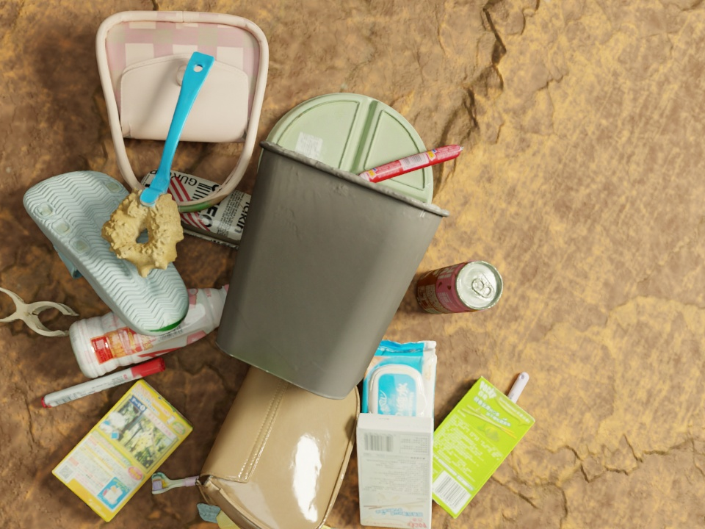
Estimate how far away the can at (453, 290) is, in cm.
79.9
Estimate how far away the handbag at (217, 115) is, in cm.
77.9
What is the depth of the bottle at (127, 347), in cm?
78.1
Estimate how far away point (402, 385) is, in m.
0.779
